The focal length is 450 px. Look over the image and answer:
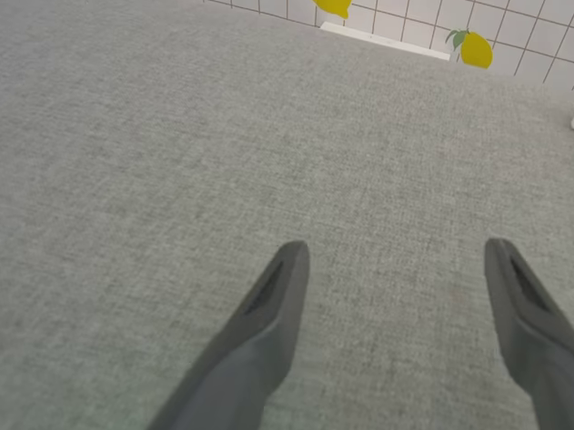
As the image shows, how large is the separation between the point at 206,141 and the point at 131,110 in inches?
1.32

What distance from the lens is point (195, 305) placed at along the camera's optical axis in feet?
0.378

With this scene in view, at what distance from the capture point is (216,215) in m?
0.137

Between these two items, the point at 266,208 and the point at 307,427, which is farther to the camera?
the point at 266,208

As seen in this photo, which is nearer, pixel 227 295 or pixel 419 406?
pixel 419 406

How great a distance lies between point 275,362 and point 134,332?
4.1 cm

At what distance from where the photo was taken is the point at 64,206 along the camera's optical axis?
0.459ft

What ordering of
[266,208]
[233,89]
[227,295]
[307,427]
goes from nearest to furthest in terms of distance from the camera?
1. [307,427]
2. [227,295]
3. [266,208]
4. [233,89]

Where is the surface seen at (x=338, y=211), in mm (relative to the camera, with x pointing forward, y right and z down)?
(139, 16, -1)

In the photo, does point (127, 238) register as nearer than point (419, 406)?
No

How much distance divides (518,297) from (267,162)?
96mm

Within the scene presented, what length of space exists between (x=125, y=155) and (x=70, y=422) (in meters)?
0.086

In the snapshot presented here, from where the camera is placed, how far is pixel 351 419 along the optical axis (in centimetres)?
9.4

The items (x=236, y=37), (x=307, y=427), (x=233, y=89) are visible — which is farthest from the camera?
(x=236, y=37)

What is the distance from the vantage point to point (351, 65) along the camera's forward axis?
213 millimetres

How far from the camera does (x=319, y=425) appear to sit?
0.093m

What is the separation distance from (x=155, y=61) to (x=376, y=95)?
0.095 m

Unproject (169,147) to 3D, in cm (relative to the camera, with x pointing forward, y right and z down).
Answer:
(16.0, -3.8, -2.2)

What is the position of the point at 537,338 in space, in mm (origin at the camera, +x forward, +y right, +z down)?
(73, 44, 22)

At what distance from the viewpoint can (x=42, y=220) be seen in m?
0.136

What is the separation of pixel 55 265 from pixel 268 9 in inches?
28.32

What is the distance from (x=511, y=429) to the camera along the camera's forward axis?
90 mm

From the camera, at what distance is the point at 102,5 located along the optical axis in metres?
0.254
